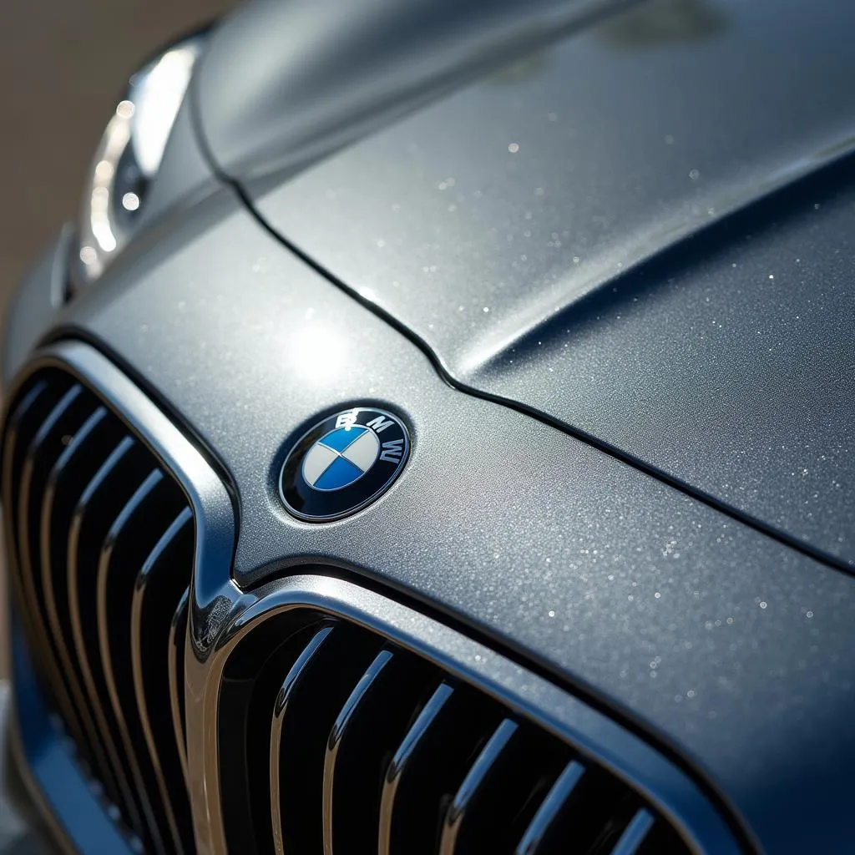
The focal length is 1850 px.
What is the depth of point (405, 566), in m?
1.05
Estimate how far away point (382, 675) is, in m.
1.04
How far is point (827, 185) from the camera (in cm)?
120.9
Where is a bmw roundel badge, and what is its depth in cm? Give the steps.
Location: (343, 463)
Opposite edges: (286, 504), (402, 422)
Span in the image = √((402 − 286)² + (504 − 422)²) = 142 px
Physical span ≈ 8.7 cm
Distance from the camera = focal length × physical span / span in the image = 1850 × 8.7 / 142 = 113.3 cm
